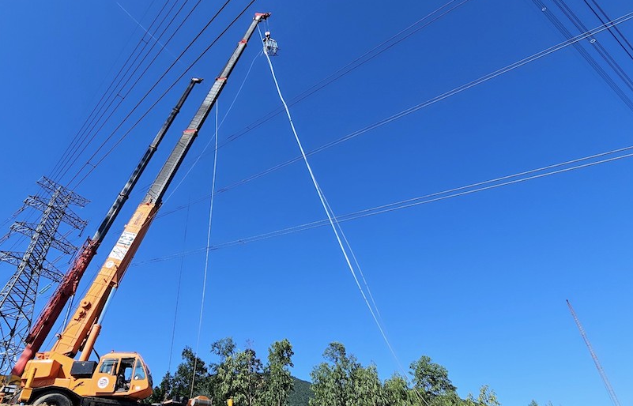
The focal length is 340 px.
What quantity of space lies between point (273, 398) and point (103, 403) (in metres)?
39.7

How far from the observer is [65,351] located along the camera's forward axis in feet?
35.2

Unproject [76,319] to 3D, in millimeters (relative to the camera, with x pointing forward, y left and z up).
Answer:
(11228, 7906, -3813)

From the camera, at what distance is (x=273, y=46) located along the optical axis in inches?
599

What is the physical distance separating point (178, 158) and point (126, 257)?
4783mm

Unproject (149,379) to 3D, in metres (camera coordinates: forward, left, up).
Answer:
(10.92, 5.32, -5.61)

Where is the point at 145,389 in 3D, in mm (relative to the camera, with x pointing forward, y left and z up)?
(10627, 5322, -5774)

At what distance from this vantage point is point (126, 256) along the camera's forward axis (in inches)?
496

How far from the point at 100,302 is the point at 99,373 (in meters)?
2.27

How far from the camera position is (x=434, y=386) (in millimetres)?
54408

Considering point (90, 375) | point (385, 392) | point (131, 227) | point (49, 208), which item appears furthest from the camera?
point (385, 392)

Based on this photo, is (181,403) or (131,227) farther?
(131,227)

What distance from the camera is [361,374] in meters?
45.4

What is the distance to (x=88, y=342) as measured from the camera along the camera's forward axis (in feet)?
36.1

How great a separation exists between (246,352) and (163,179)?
40899 millimetres

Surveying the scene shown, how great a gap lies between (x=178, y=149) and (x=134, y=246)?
4.72 m

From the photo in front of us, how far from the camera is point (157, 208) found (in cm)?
1423

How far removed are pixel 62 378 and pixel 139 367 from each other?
2085 millimetres

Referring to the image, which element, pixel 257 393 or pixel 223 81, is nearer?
pixel 223 81

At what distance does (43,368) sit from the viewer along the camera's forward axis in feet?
32.6

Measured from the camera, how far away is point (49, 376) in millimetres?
9976

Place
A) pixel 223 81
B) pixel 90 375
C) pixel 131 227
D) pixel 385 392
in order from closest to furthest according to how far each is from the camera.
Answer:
pixel 90 375
pixel 131 227
pixel 223 81
pixel 385 392

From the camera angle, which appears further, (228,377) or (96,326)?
(228,377)
